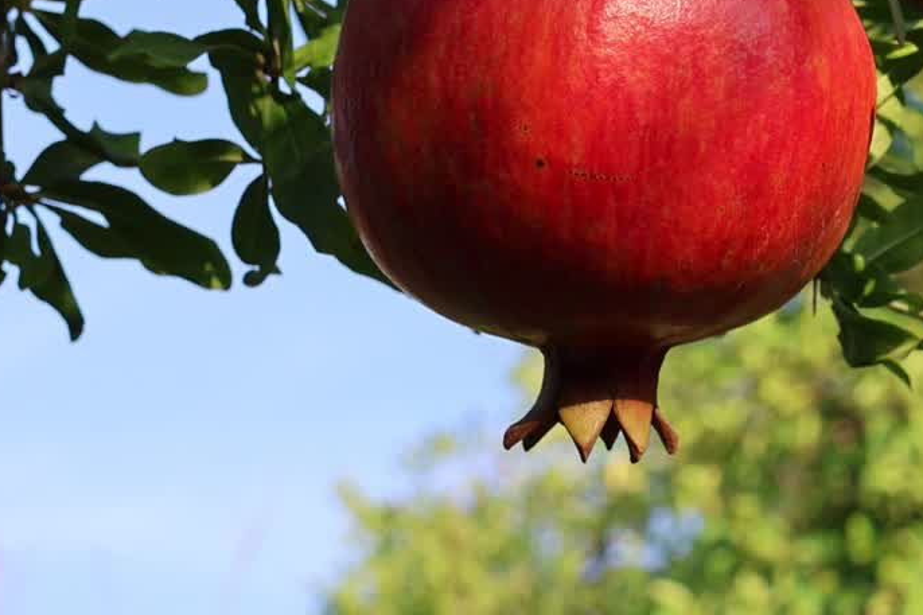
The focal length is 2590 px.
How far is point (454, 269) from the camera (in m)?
0.424
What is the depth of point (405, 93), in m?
0.423
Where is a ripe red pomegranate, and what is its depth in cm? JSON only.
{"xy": [596, 128], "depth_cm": 41.0}
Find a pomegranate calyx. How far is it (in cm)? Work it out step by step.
Pixel: (596, 401)
Edges: (503, 431), (657, 394)
Size in pixels = sqrt((657 - 503)^2 + (431 - 394)^2) = 158 px
Real size: about 2.8 cm
Depth = focal length * real size / size in pixels = 2590 * 2.8 / 158 = 45.9 cm
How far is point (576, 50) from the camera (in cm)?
41.1
